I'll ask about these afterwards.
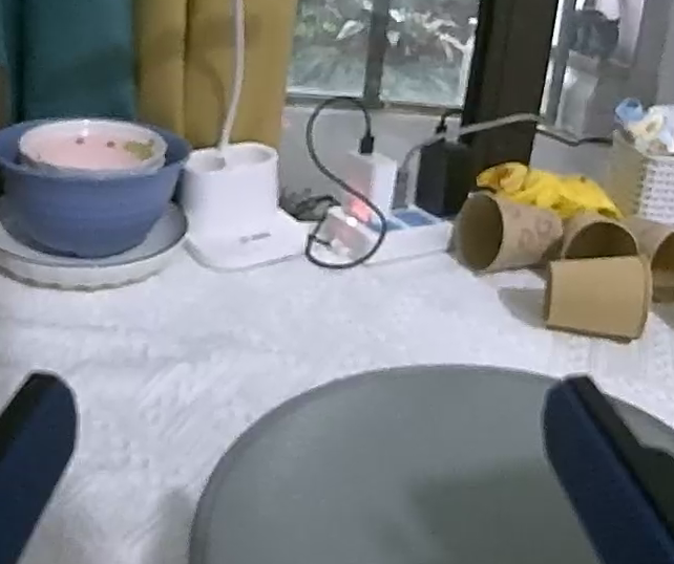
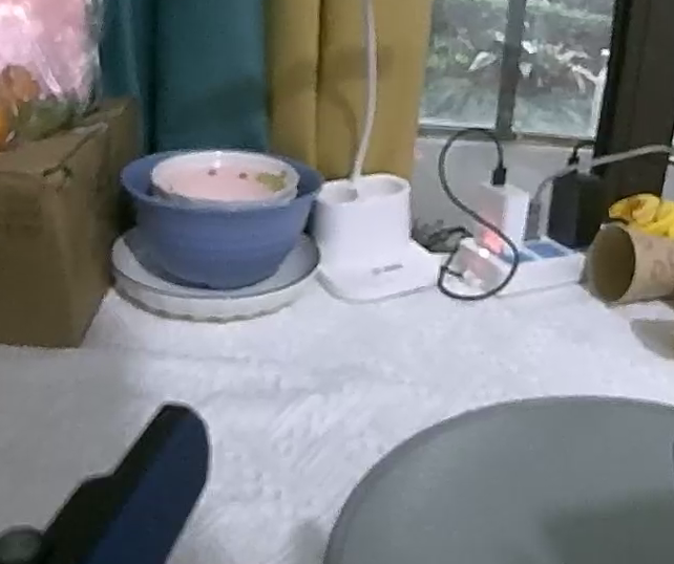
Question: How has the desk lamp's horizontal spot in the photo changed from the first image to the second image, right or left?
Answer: right

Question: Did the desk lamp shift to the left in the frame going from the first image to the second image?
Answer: no

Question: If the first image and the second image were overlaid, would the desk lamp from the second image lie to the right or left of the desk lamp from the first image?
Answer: right

